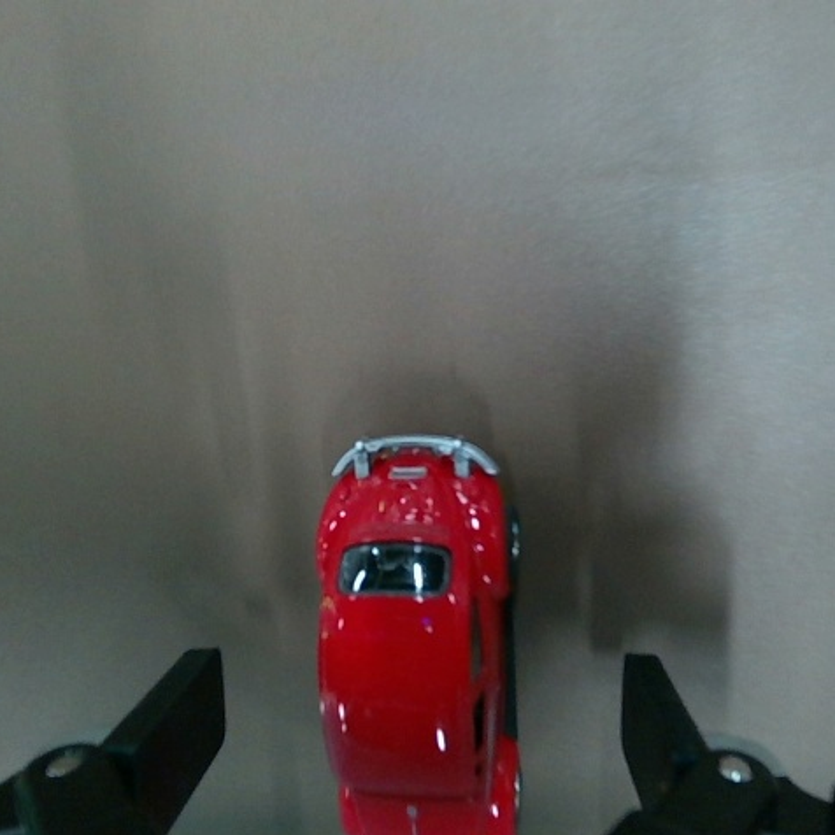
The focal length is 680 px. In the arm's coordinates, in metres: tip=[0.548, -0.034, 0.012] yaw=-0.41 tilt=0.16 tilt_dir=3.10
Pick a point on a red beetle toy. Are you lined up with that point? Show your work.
Red beetle toy: at (414, 658)
Where the gripper would land: (429, 670)
Gap right in the image ≈ 0.005 m, after correcting for the viewing angle (in raw pixels, the point is left of the landing spot)
Gap up in the image ≈ 0.019 m
Image right, in the arm's axes = (cos(yaw), sin(yaw)) = (cos(-0.41), sin(-0.41)) = (0.917, -0.399)
Image up, in the arm's axes = (-sin(yaw), cos(yaw)) = (0.399, 0.917)
Move = gap right × image right + gap up × image up = 0.005 × (0.917, -0.399) + 0.019 × (0.399, 0.917) = (0.012, 0.015) m
New position = tip + move = (0.548, -0.034) + (0.012, 0.015) = (0.560, -0.019) m
Length of the move = √(0.012² + 0.015²) = 0.019 m
Lined up (within 0.02 m)? 0.019 < 0.02, so yes
